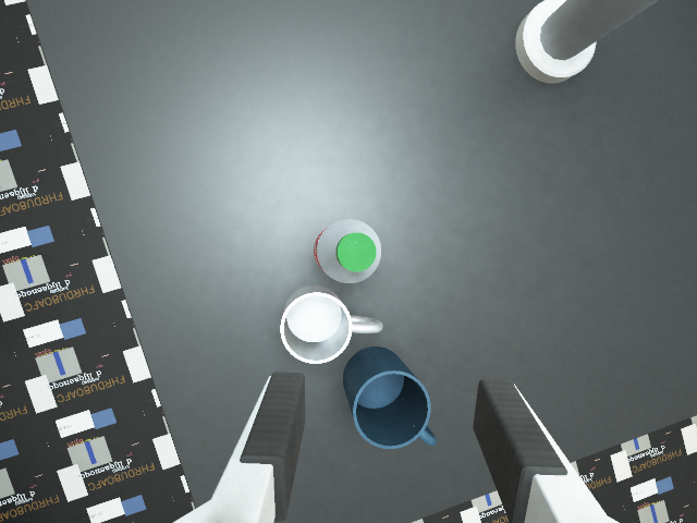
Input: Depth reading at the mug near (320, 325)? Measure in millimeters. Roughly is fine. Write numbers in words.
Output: Four hundred fifty-seven millimetres
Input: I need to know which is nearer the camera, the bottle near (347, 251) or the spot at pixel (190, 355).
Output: The bottle near (347, 251)
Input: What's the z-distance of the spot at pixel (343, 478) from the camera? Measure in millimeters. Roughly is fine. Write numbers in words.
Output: Four hundred seventy-one millimetres
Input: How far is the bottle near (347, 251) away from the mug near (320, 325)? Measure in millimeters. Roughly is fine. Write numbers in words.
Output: One hundred seventy-three millimetres
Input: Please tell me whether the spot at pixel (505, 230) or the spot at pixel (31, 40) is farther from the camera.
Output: The spot at pixel (31, 40)
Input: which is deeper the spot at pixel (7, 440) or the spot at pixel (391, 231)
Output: The spot at pixel (7, 440)
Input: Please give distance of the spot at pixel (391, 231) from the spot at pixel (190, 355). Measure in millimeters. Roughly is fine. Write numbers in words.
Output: Two hundred sixty-four millimetres
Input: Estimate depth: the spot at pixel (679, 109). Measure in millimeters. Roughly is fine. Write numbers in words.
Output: Five hundred three millimetres
